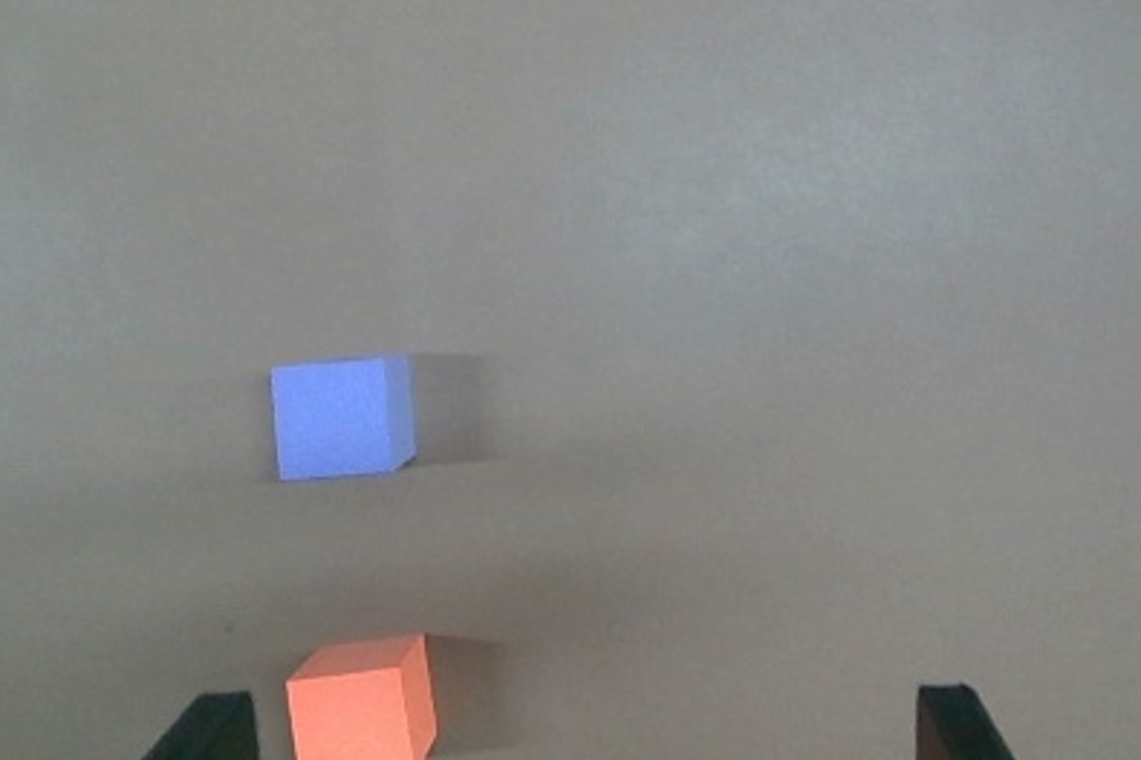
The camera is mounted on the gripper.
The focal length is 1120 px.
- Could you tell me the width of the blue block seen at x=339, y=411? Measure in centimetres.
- It's about 7.1 centimetres across.
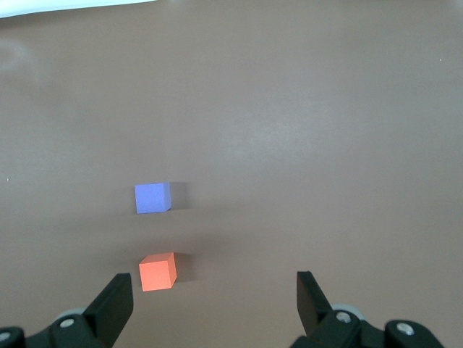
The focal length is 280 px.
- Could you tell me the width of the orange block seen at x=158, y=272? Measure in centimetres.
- It's about 7.3 centimetres across.
